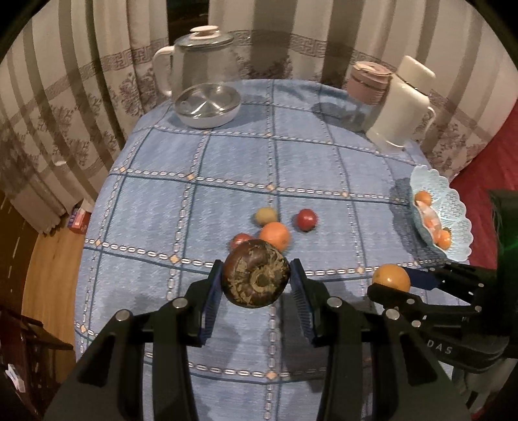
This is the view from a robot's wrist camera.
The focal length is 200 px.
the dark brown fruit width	39 millimeters
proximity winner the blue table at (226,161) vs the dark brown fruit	the dark brown fruit
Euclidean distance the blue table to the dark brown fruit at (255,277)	254 millimeters
